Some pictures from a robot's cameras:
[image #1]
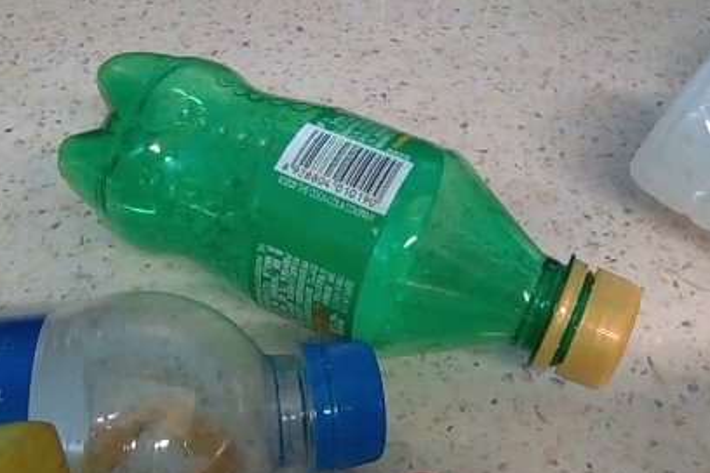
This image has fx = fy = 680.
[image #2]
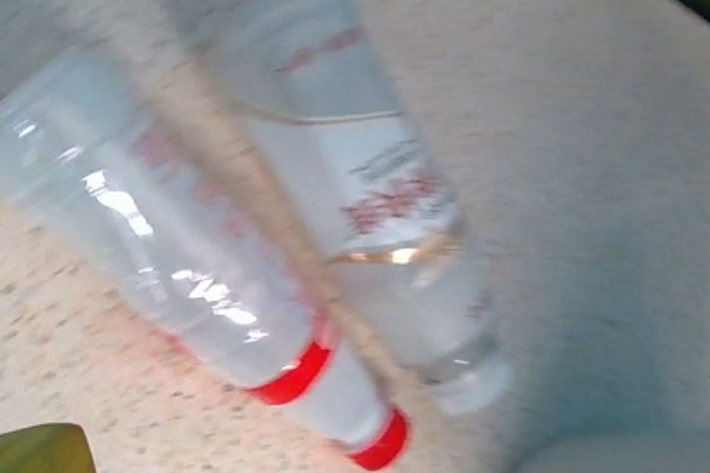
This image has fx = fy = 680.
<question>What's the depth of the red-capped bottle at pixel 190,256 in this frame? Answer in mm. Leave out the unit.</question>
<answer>227</answer>
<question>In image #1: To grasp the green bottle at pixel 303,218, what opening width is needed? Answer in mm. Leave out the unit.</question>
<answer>56</answer>
